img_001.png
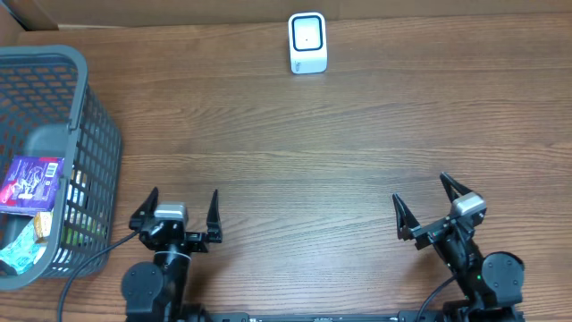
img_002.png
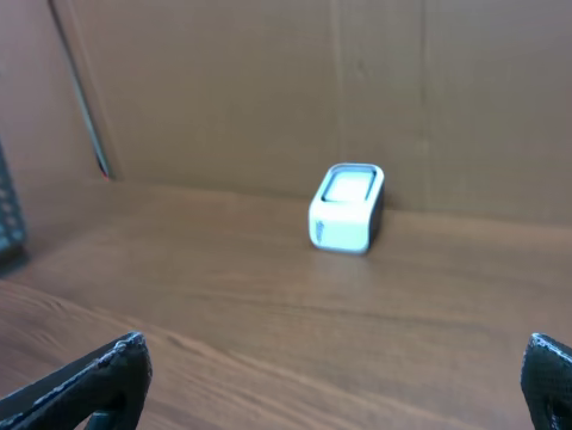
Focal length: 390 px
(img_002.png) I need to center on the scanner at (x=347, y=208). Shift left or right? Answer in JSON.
{"answer": "right"}

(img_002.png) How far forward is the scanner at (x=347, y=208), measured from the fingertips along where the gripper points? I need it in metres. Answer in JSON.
{"answer_m": 0.420}

